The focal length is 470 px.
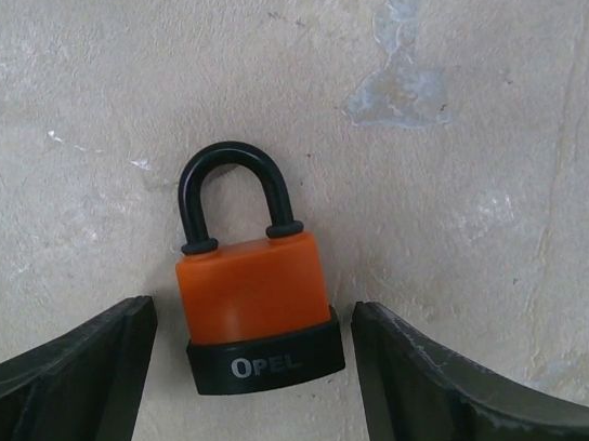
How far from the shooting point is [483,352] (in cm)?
16.2

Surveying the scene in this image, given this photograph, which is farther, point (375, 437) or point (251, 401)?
point (251, 401)

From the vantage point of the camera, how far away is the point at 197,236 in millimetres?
136

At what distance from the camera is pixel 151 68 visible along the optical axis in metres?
0.136

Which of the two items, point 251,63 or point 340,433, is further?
point 340,433

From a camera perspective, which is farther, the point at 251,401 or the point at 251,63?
the point at 251,401

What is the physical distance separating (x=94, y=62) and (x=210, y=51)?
3.4 cm

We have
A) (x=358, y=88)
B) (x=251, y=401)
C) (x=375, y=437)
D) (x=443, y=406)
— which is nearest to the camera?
(x=443, y=406)

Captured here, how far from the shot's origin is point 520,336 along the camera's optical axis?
0.162 metres

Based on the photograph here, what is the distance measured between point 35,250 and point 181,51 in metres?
0.078

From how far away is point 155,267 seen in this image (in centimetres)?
14.9

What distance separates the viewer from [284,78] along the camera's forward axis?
13.9cm

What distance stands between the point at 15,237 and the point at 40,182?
20 mm

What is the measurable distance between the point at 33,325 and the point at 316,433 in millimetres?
106

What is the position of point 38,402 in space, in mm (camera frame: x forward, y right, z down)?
(73, -42, 30)

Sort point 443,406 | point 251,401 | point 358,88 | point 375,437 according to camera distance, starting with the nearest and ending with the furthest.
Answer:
point 443,406, point 375,437, point 358,88, point 251,401

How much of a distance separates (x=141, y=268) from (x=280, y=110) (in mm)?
67

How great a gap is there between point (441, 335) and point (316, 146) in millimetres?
78

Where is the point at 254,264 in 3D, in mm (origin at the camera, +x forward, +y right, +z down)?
(131, -11, 12)

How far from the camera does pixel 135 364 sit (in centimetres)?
12.6

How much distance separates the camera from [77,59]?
0.440 feet

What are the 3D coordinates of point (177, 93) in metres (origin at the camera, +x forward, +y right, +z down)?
(0.138, -0.035, -0.038)

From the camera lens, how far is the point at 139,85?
13.7 cm
